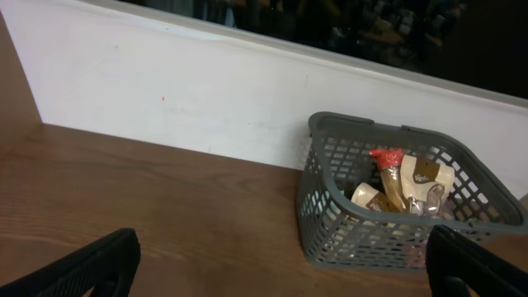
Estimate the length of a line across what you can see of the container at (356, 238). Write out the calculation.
Physical size: about 35.5 cm
Edges: (402, 270), (425, 130)
Apparent size = sqrt((425 - 402)^2 + (270 - 130)^2) = 142 px
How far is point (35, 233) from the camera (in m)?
0.556
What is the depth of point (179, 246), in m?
0.605
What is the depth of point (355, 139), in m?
0.687
